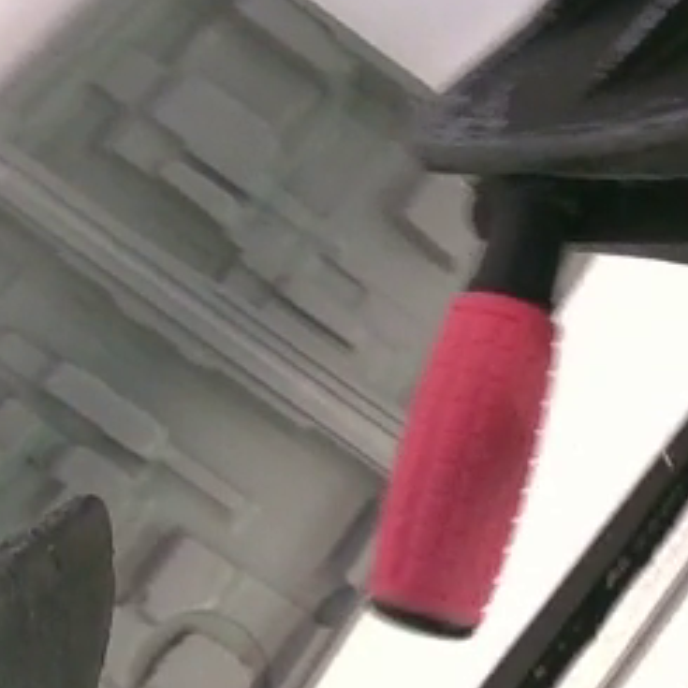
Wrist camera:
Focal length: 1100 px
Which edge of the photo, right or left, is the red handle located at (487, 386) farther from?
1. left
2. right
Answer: 1
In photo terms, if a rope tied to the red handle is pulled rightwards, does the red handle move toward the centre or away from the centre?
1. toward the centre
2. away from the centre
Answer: 2
